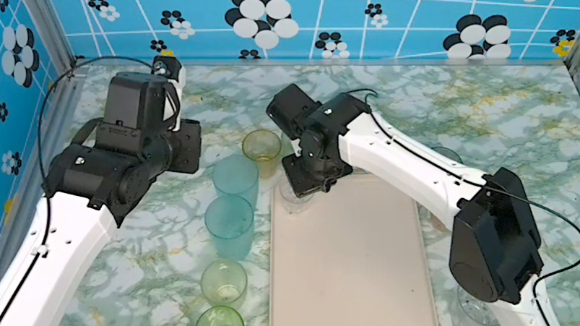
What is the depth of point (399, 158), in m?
0.625
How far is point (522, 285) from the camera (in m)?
0.594
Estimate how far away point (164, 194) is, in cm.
101.6
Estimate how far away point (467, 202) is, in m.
0.563
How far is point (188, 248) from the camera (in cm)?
94.6
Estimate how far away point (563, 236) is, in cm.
95.8
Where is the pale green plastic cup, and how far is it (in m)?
(222, 282), 0.897 m
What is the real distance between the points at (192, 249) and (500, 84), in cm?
75.4
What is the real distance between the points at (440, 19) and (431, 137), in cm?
27.8
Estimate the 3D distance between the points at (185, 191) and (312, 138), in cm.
41.8
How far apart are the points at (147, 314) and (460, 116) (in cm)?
72.6
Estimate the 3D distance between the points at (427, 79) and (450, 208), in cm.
66.9
